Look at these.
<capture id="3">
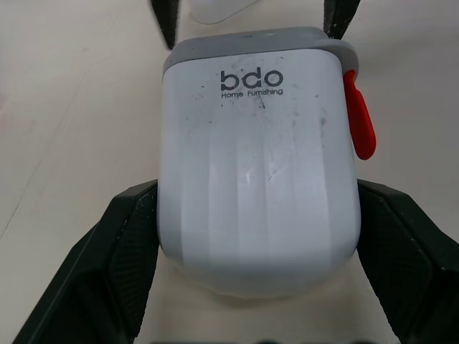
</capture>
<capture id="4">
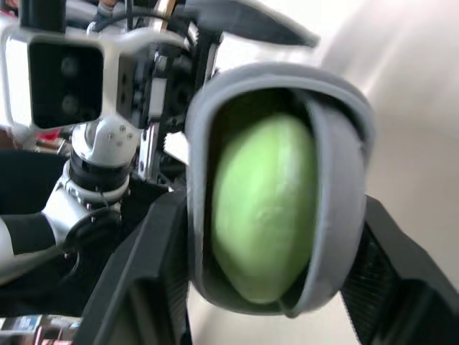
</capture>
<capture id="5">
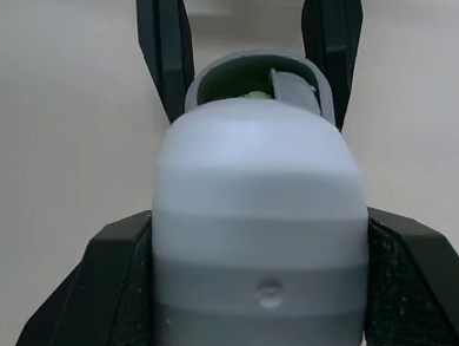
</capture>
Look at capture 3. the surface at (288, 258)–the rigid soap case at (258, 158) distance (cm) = 2.7
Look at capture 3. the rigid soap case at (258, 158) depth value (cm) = 7.7
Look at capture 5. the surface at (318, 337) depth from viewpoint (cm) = 8.0
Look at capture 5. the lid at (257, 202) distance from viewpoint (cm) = 7.7
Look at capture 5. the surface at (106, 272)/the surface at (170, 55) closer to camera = surface at (106, 272)
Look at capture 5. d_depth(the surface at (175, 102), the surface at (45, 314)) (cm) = 8.1
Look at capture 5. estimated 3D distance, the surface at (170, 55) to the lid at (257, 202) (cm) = 8.5
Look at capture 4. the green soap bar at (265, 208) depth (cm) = 5.7
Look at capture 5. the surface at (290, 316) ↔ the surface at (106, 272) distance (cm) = 3.2
